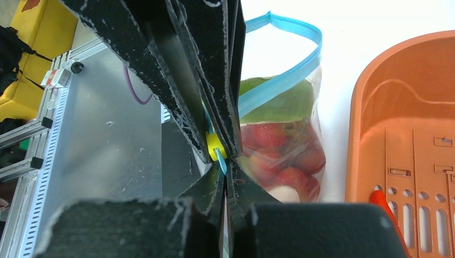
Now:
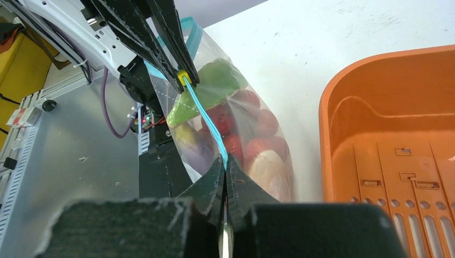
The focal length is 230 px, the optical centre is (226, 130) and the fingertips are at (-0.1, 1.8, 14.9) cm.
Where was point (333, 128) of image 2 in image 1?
[366, 111]
